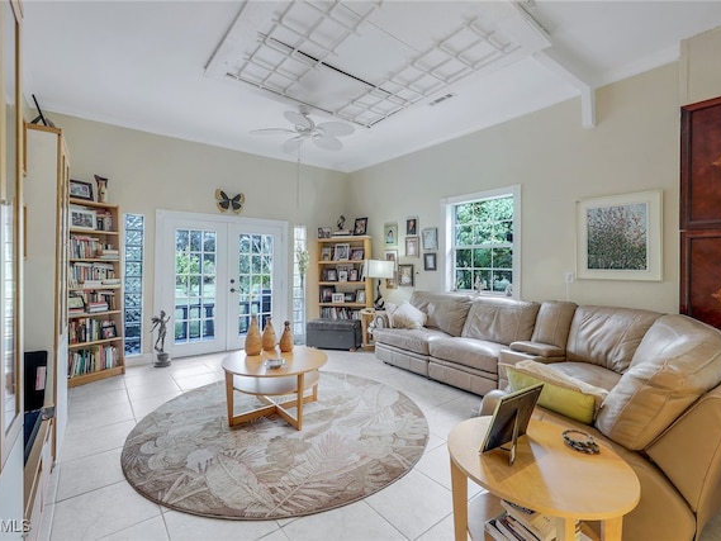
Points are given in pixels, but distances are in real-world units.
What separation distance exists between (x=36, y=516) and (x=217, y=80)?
341 cm

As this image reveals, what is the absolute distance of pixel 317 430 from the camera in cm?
270

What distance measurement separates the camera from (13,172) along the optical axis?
1.07m

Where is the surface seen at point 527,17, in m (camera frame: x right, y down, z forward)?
(1.14, -1.74, 2.42)

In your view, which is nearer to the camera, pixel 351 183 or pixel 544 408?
pixel 544 408

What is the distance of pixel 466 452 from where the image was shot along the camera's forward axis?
136cm

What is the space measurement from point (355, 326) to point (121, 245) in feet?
10.6

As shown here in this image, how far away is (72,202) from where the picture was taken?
3.62 m

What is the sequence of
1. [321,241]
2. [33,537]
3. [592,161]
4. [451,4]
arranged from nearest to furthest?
[33,537] < [451,4] < [592,161] < [321,241]

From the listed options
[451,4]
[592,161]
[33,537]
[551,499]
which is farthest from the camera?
[592,161]

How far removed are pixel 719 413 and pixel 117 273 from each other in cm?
505

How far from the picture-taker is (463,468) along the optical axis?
49.9 inches

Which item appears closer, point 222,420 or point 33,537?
point 33,537

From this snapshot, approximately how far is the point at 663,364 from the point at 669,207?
2.27m

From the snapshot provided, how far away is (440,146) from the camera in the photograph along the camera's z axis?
4.89 metres

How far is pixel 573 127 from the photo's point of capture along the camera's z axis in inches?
141

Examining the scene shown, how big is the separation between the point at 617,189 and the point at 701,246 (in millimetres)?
855

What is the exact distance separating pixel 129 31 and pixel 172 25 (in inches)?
14.7

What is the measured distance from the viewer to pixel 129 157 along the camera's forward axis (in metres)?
4.26

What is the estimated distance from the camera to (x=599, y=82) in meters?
3.37

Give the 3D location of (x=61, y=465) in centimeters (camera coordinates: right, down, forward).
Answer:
(-193, 126, 216)

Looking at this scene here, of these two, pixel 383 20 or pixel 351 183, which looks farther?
pixel 351 183

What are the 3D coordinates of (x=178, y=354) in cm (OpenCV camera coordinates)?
(-251, 114, 465)
